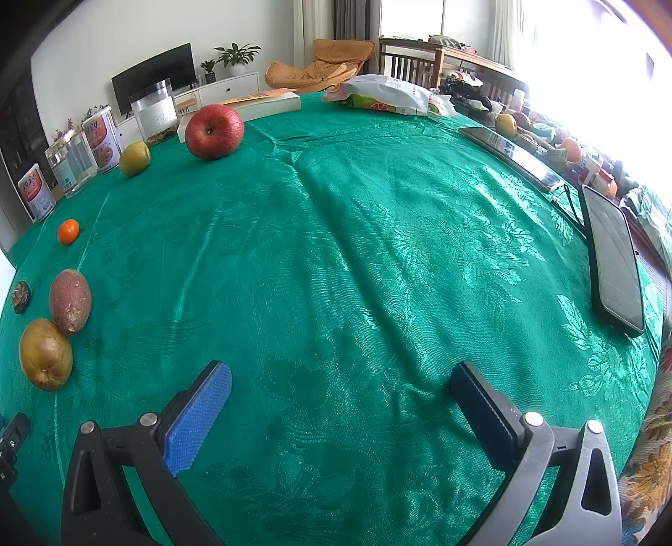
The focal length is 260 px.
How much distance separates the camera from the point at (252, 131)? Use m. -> 0.293 metres
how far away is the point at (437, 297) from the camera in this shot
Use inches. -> 5.4 inches
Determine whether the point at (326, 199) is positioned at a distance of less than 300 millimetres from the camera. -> yes
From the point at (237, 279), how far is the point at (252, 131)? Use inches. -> 10.5 inches
